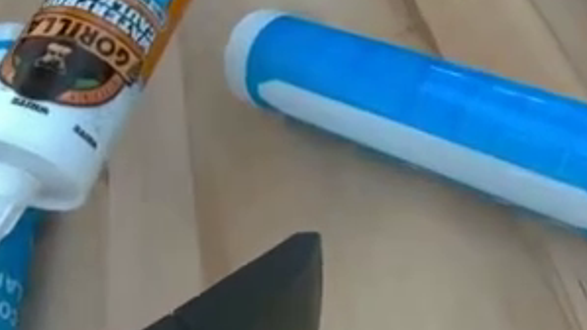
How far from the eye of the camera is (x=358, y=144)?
28.1cm

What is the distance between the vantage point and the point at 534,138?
21.7 cm

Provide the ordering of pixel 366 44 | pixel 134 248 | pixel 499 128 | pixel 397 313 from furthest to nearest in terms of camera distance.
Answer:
pixel 134 248
pixel 366 44
pixel 397 313
pixel 499 128

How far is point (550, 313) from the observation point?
0.225 meters

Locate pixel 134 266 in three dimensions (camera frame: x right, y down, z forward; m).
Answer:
(-0.072, 0.047, 0.318)

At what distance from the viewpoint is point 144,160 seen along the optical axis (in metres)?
0.356

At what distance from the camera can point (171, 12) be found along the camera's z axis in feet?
0.952

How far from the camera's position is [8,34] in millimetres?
384

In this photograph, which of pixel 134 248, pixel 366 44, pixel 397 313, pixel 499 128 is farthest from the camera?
pixel 134 248

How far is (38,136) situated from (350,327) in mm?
134

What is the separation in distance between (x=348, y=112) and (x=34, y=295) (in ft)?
0.583

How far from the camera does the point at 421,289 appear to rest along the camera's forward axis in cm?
25.1

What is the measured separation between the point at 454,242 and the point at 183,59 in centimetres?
20.9

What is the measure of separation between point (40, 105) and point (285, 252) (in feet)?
0.576

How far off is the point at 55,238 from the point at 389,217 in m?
0.175

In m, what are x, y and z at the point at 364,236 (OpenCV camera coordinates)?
(0.032, 0.031, 0.276)

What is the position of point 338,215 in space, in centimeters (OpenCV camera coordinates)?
(2.1, 2.2, 28.7)

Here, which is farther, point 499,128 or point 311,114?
point 311,114

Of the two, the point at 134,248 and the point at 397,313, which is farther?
the point at 134,248

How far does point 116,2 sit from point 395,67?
0.114 m

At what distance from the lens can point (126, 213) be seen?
0.338m

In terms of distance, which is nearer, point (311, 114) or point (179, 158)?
point (311, 114)

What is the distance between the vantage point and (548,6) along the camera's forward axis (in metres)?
0.306
